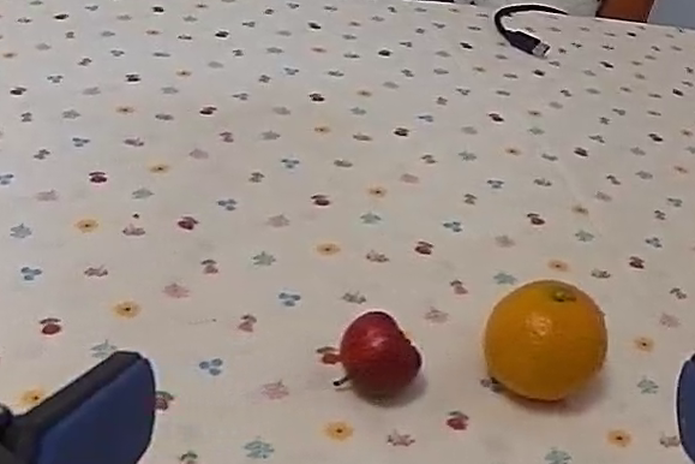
If a caption for this image read 'the orange seen at (546, 338) is on the right, the small red apple seen at (379, 360) is on the left', would the caption contain an error? -> no
Horizontally in the camera view, the space between the small red apple seen at (379, 360) and the orange seen at (546, 338) lies on which side of the small red apple seen at (379, 360), right or left? -> right
